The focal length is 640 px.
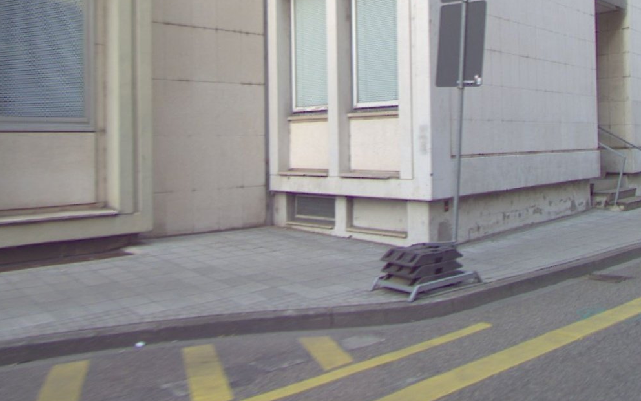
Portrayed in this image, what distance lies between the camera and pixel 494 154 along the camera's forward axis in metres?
9.51

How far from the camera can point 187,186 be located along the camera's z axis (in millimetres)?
9527

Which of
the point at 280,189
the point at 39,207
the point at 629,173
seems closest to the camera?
the point at 39,207

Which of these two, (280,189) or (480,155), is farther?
(280,189)

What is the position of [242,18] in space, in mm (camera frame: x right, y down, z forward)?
(-1254, -2787, 9979)

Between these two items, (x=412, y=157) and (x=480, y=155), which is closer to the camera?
(x=412, y=157)

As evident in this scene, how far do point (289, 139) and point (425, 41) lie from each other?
3049mm

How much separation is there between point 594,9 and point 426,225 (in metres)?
8.58

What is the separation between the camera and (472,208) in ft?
30.8

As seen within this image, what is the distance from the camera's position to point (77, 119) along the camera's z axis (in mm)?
8127

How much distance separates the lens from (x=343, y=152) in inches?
373

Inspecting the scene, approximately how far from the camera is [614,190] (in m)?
12.8

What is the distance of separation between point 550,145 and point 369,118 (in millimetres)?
3526

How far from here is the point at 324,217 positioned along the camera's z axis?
10.1m

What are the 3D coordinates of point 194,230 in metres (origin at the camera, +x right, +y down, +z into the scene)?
(-1.90, 0.43, 9.63)

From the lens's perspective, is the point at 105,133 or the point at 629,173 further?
the point at 629,173

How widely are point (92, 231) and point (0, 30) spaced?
264 centimetres

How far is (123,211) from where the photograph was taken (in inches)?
328

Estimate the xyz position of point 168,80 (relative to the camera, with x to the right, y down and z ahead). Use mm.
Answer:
(-2231, -1688, 9218)

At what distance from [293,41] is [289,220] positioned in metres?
2.80

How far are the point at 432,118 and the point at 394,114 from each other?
789 millimetres

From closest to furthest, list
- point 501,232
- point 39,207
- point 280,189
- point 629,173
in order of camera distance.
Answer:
point 39,207 < point 501,232 < point 280,189 < point 629,173

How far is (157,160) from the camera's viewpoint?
9.18 metres
